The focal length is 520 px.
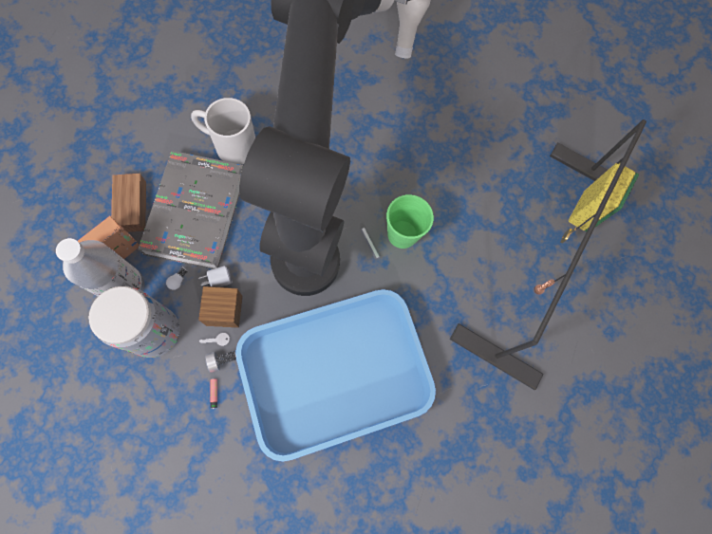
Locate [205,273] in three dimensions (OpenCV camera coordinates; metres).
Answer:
(-0.254, 0.011, 0.872)

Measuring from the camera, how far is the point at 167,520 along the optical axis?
2.507 ft

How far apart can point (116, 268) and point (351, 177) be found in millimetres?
422

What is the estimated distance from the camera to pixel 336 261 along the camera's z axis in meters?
0.855

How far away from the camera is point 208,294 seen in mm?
808

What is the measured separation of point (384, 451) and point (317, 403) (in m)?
0.129

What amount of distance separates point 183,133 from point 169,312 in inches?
13.58

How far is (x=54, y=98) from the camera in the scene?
3.109 ft

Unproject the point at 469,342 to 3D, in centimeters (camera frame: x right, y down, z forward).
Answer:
(18.7, 12.6, 85.3)

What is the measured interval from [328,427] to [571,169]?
644 millimetres

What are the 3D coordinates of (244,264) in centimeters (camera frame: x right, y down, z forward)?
(-19.0, -0.5, 88.1)

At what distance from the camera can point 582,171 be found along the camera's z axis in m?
0.958

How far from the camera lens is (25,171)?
2.968 ft

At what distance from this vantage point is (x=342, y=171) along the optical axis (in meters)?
0.552

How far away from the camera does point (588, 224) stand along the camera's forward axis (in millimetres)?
872

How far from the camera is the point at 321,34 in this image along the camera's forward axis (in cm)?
64.6

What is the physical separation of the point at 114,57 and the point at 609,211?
92.8 centimetres

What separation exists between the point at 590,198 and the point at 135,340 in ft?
2.384
